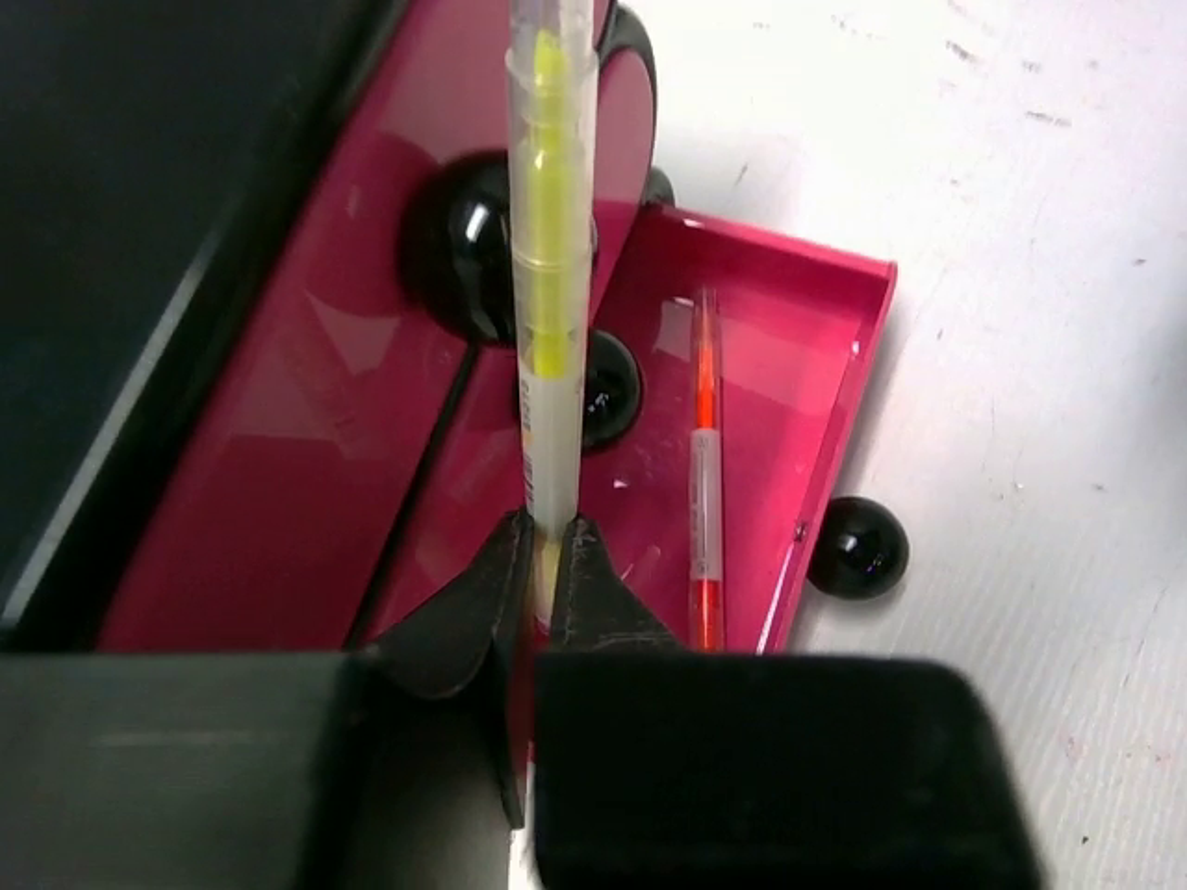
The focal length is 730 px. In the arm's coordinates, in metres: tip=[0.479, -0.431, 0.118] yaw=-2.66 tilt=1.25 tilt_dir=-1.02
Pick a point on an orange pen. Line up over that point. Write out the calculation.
Orange pen: pixel (707, 610)
Where the gripper would land: (553, 534)
Gap right in the image ≈ 0.026 m
Gap up in the image ≈ -0.004 m
Image right, in the arm's axes = (cos(yaw), sin(yaw)) = (cos(-2.66), sin(-2.66)) = (-0.886, -0.463)
Image up, in the arm's axes = (-sin(yaw), cos(yaw)) = (0.463, -0.886)
Move = gap right · image right + gap up · image up = 0.026 · (-0.886, -0.463) + (-0.004) · (0.463, -0.886) = (-0.025, -0.008) m
New position = tip + move = (0.479, -0.431) + (-0.025, -0.008) = (0.454, -0.439) m
Distance to move = √((-0.025)² + (-0.008)²) = 0.026 m
Lined up before the move (within 0.02 m)? 0.026 ≥ 0.02, so no
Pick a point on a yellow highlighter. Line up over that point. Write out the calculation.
Yellow highlighter: pixel (549, 60)
Where the gripper would land: (553, 534)
Gap right in the image ≈ 0.020 m
Gap up in the image ≈ 0.032 m
Image right, in the arm's axes = (cos(yaw), sin(yaw)) = (cos(-2.66), sin(-2.66)) = (-0.886, -0.463)
Image up, in the arm's axes = (-sin(yaw), cos(yaw)) = (0.463, -0.886)
Move = gap right · image right + gap up · image up = 0.020 · (-0.886, -0.463) + 0.032 · (0.463, -0.886) = (-0.003, -0.038) m
New position = tip + move = (0.479, -0.431) + (-0.003, -0.038) = (0.476, -0.469) m
Distance to move = √((-0.003)² + (-0.038)²) = 0.038 m
Lined up before the move (within 0.02 m)? 0.038 ≥ 0.02, so no
